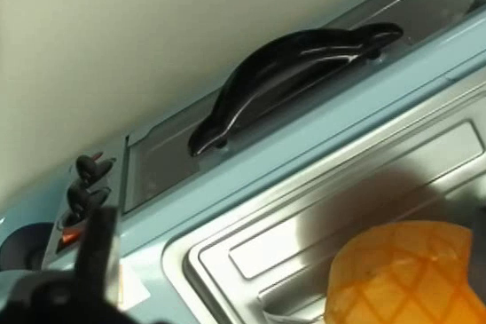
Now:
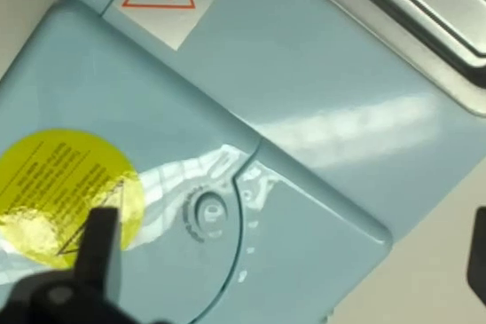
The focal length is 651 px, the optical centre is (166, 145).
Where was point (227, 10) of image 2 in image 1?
[141, 312]
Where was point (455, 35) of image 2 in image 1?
out of view
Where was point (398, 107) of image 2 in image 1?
out of view
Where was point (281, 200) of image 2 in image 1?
out of view
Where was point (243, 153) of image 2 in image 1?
out of view
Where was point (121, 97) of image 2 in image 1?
out of view
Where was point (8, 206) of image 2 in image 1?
out of view
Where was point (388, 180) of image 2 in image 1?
out of view
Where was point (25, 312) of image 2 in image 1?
on the gripper
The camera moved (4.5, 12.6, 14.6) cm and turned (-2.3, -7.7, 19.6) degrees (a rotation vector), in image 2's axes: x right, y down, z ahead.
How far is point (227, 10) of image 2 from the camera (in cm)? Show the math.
Same point in image 1: (141, 312)
Lens distortion: small
Corrected for the turn = (141, 312) rotated by (2.3, 7.7, -19.6) degrees = (280, 270)
Shift in y = 270 - 10 = 260 px
Pixels from centre = 270 - 145 = 125 px
Depth = (focal length * move down - pixels from centre * move ahead) / shift = (651 * 12.6 - 125 * 14.6) / 260 = (8202.6 - 1825) / 260 = 6377.6 / 260 = 24.5 cm
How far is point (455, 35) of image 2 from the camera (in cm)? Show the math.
Same point in image 1: out of view, so can't triangulate
Depth: about 25.8 cm
